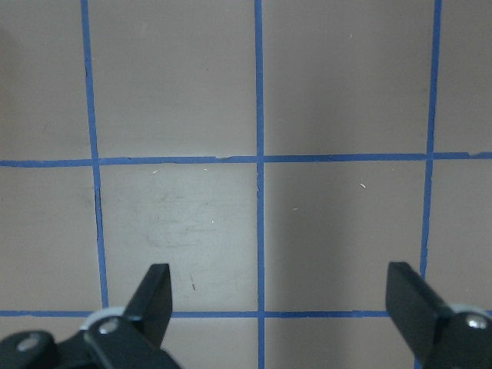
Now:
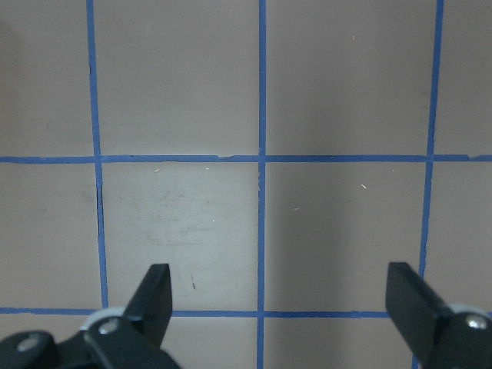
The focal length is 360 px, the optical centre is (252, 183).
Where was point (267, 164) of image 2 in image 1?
[265, 164]
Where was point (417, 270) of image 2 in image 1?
[417, 269]
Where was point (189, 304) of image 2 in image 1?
[189, 304]
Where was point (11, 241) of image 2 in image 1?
[11, 245]
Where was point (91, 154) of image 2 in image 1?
[89, 156]
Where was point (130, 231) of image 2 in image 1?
[129, 233]
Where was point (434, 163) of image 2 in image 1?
[434, 161]
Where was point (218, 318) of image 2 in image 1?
[219, 319]
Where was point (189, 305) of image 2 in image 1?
[189, 306]
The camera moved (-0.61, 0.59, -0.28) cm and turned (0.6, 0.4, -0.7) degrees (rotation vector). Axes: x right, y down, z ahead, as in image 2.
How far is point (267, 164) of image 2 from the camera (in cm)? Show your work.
In image 1: (265, 164)
Lens distortion: small
Without the rotation = (265, 164) rotated by (-0.6, -0.4, 0.7) degrees = (263, 168)
Parallax in x = 263 - 267 = -4 px, too small to triangulate
Estimated depth ≈ 52.2 cm
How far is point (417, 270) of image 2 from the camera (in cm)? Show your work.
In image 1: (417, 269)
Lens distortion: small
Without the rotation = (417, 269) rotated by (-0.6, -0.4, 0.7) degrees = (413, 275)
Parallax in y = 275 - 270 = 5 px, too small to triangulate
Estimated depth ≈ 53.8 cm
